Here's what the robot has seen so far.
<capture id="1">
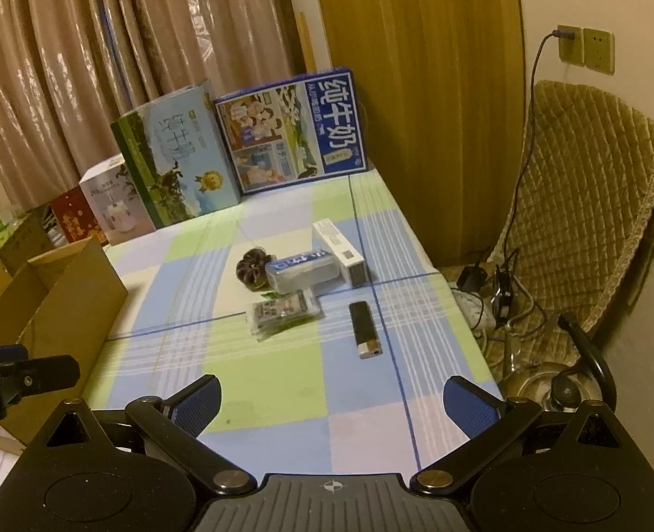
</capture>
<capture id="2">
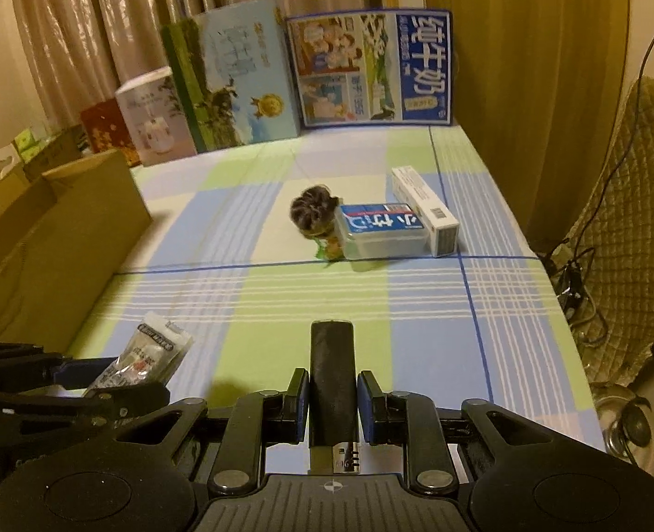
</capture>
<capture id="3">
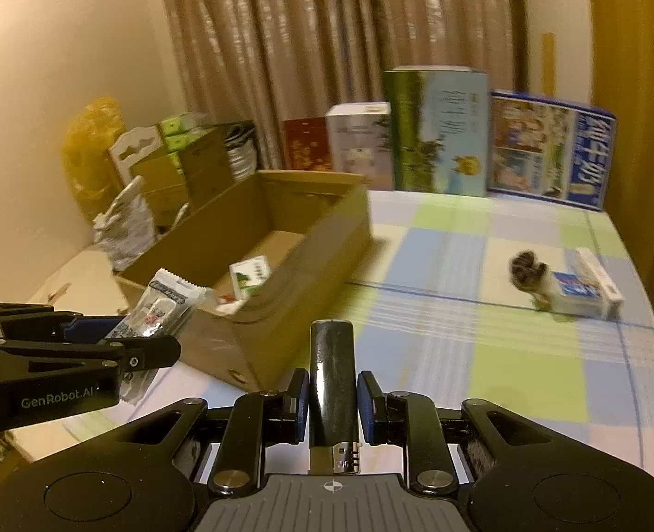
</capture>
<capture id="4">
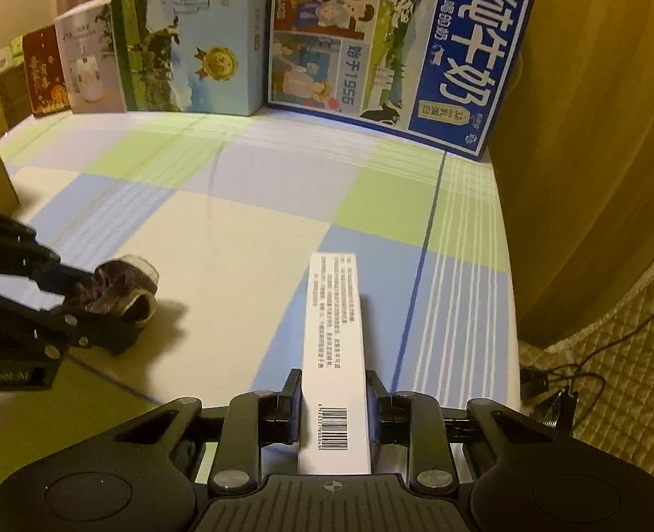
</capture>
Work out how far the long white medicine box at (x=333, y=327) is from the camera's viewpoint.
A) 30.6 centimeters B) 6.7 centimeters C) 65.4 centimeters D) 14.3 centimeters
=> D
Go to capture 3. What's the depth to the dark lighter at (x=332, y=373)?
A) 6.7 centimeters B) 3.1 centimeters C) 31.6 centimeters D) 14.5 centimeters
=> D
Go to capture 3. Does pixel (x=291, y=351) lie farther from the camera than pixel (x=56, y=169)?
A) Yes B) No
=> B
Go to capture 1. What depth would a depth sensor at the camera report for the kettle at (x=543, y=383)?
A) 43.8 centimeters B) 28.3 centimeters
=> A
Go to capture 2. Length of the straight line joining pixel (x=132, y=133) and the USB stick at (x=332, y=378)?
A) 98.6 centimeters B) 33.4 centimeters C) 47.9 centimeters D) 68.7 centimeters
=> D
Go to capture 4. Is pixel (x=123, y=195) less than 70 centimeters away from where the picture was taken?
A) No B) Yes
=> B
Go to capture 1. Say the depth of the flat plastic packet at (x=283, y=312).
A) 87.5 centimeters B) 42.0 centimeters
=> B
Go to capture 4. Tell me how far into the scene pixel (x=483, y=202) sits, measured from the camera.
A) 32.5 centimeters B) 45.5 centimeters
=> A
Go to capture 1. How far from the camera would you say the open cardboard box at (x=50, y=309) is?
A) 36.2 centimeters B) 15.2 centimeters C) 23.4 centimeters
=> A
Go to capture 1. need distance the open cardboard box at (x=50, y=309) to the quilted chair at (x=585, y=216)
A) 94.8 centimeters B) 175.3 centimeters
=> A
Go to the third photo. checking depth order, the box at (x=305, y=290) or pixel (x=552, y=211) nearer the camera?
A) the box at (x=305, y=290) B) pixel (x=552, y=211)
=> A
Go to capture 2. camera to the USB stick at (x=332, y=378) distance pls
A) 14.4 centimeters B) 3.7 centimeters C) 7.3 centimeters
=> A
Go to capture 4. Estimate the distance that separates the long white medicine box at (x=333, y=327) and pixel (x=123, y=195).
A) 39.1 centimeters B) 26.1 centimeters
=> B
